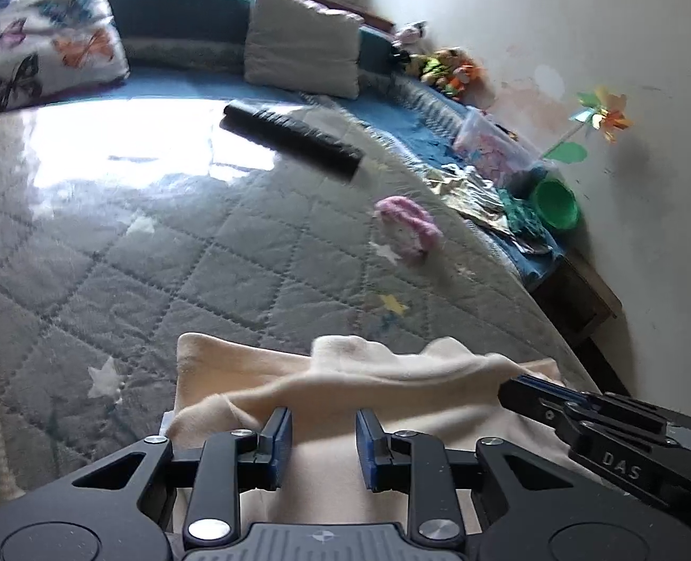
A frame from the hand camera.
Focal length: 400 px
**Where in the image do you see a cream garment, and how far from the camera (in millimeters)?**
[375, 378], 183 millimetres

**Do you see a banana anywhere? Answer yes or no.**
no

